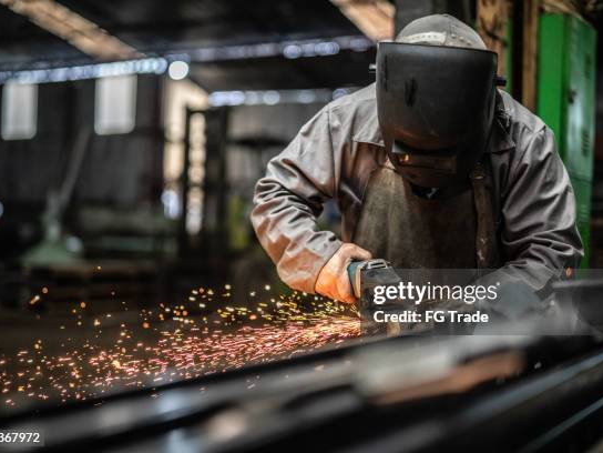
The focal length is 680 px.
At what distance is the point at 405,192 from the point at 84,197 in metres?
9.42

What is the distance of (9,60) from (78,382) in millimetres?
1347

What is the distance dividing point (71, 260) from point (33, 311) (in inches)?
66.3

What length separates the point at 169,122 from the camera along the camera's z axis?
10080 millimetres

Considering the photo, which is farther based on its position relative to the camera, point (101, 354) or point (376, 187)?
point (101, 354)

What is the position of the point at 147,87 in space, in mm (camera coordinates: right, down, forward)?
(-2277, -2063, 10079)

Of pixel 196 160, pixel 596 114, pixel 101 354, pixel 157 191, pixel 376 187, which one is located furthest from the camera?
pixel 157 191

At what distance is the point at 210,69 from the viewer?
5.91m

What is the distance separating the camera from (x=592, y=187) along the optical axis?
196cm

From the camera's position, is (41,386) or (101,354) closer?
(41,386)

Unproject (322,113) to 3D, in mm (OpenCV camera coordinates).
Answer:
(47, -260, 1573)

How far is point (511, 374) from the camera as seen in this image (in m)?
0.96

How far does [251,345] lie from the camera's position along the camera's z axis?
1.48m

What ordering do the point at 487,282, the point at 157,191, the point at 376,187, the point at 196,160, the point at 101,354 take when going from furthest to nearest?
the point at 157,191
the point at 196,160
the point at 101,354
the point at 376,187
the point at 487,282

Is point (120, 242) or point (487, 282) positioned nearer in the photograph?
point (487, 282)

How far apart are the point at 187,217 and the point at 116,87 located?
15.7 feet

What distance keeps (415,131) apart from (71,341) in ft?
8.62

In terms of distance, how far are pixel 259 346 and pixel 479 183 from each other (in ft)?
1.83

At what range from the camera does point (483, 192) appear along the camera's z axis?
137 cm

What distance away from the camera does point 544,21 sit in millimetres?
1663

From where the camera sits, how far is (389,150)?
4.02ft

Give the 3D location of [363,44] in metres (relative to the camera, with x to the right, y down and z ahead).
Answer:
(0.54, -1.59, 5.97)

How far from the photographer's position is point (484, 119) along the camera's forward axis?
1189mm
